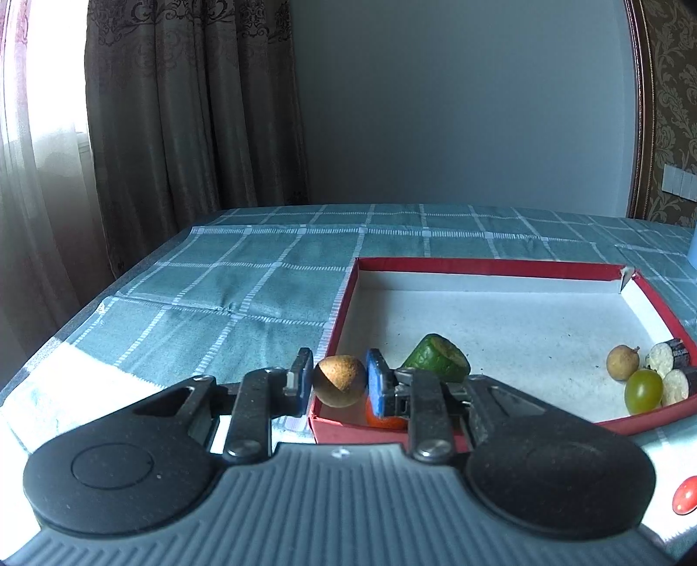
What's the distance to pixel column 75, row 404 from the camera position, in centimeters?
About 19.1 cm.

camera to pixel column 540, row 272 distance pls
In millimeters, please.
About 290 mm.

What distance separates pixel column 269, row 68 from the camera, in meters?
About 1.000 m.

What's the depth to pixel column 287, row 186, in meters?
About 1.226 m.

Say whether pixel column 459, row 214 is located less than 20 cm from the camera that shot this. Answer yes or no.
No.

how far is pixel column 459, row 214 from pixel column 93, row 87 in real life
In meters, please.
About 0.820 m.

